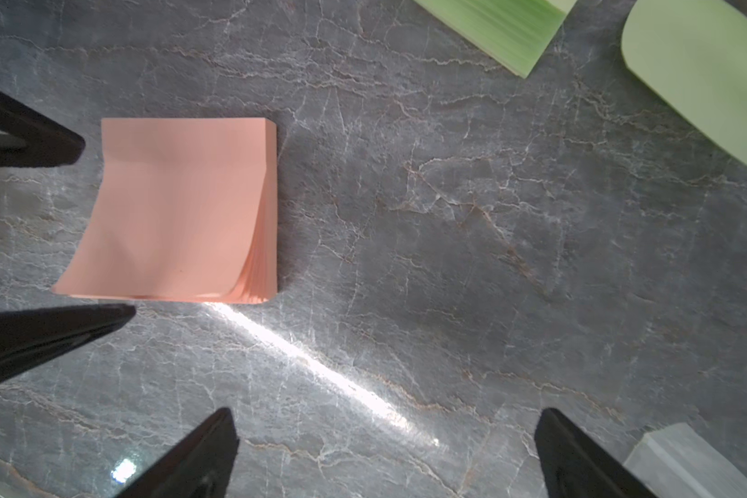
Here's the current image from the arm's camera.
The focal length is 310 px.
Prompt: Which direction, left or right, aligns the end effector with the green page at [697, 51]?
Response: My answer: right.

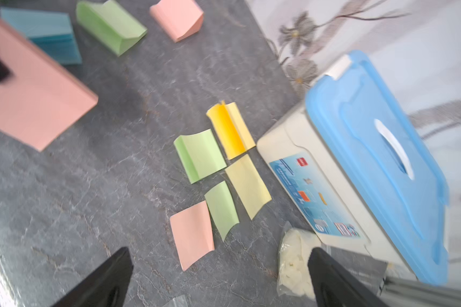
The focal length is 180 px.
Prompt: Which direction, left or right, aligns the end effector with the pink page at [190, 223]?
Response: My answer: left.

